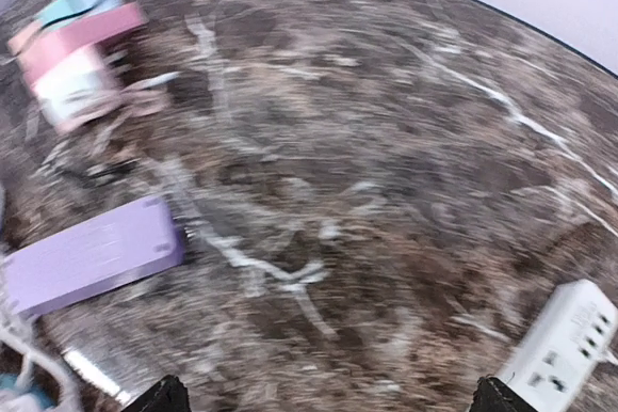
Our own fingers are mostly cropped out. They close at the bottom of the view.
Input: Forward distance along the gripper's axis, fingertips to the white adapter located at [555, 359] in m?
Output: Approx. 0.085 metres.
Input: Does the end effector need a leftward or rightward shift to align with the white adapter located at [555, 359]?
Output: Right.
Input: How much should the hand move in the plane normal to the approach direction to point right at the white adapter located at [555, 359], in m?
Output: Right: 0.157 metres, down: 0.093 metres.
